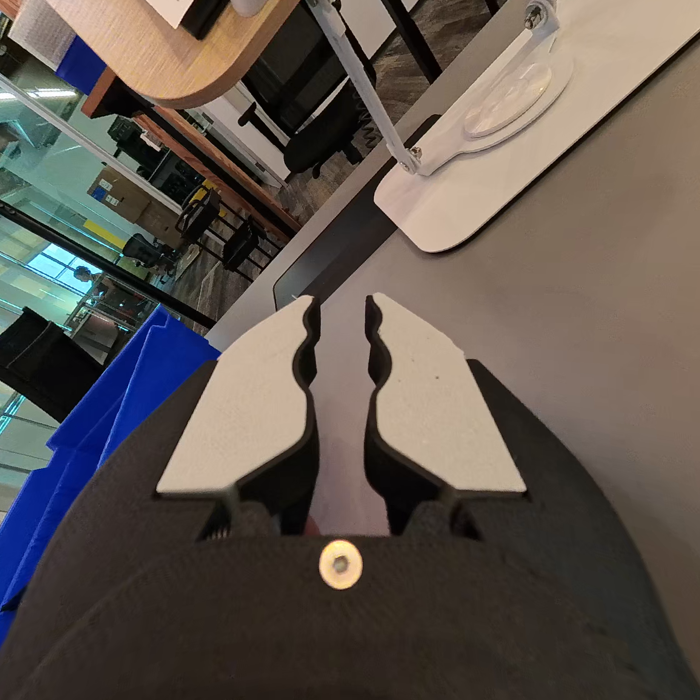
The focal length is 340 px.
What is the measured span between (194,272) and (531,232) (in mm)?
5165

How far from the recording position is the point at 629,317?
0.136 metres

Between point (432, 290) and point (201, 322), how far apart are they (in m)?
1.626

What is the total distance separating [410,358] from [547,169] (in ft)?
0.595

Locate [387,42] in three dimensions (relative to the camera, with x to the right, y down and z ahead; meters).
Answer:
(0.412, -3.430, 3.561)

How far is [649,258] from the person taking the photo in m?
0.140

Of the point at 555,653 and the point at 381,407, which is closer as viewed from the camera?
the point at 555,653

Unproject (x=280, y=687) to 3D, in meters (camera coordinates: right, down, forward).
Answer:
(-0.008, 0.038, 0.042)

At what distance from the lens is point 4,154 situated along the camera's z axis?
4.051m

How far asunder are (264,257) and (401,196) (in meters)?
2.851

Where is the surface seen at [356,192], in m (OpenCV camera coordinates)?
(0.007, -0.182, 0.377)

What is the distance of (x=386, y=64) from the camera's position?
322.6 centimetres

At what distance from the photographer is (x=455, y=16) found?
2554 millimetres

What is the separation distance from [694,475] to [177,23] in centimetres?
26.2

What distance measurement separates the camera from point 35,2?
87.1cm

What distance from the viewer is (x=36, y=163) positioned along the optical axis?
429.7 centimetres

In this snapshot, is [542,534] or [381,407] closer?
[542,534]

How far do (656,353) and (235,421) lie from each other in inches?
5.68

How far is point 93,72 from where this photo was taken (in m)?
1.038

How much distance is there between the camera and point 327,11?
0.546 feet
